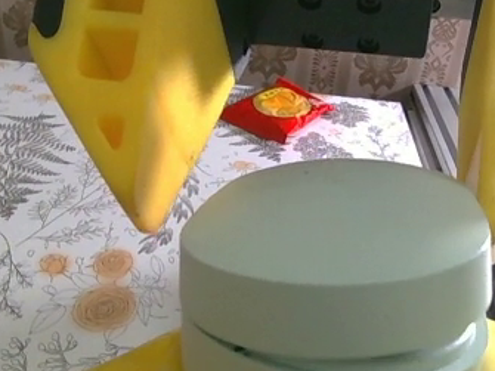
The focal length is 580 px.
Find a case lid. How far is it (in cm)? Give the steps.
Location: (334, 257)
Edges: (181, 260), (489, 260)
Size in pixels = 489 − 181 = 308 px
Physical size ≈ 3.7 cm
Depth = focal length × physical size / size in pixels = 580 × 3.7 / 308 = 7.0 cm
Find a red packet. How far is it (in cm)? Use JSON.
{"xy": [282, 108], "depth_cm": 60.1}
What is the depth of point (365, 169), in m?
0.091
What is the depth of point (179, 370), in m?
0.074
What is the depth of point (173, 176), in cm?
11.6
